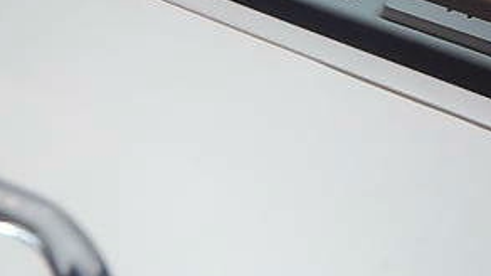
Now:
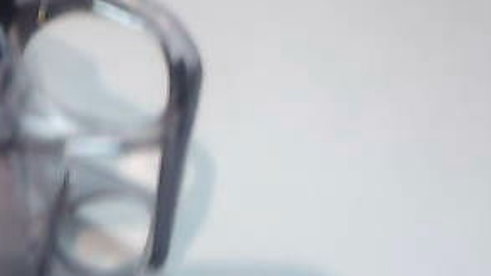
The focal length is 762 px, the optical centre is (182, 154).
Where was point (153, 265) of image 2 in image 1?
out of view
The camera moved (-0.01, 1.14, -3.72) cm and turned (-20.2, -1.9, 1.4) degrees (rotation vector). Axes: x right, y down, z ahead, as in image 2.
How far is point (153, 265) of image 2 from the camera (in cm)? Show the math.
Match in image 1: out of view, so can't triangulate
Depth by eye: about 19.5 cm
